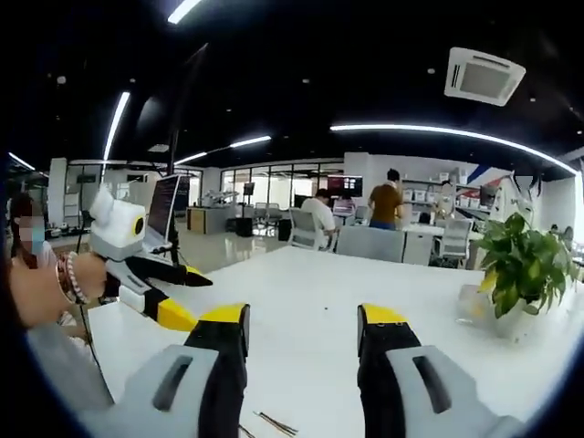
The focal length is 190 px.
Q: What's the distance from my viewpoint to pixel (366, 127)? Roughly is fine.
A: Around 3.55 meters
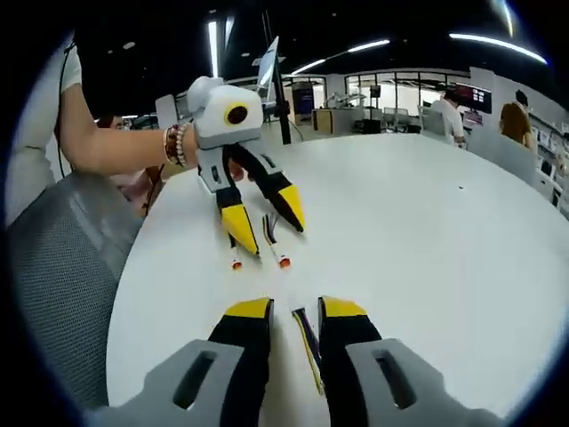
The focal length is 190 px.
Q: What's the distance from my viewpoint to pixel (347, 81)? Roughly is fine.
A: Around 5.30 meters
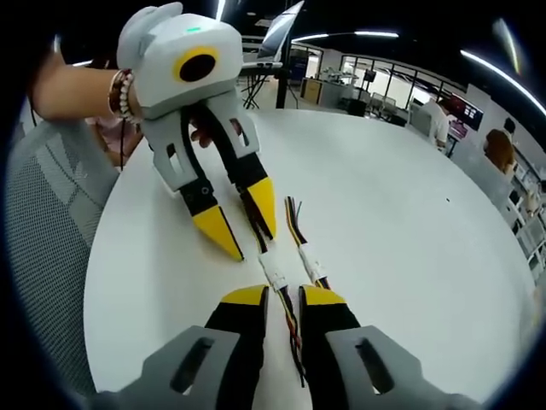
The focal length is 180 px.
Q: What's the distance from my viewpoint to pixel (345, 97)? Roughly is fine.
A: Around 4.17 meters
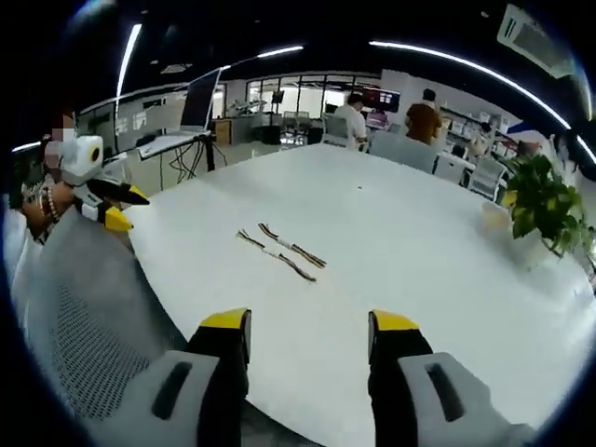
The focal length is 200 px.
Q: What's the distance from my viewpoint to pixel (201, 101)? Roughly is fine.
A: Around 0.57 meters
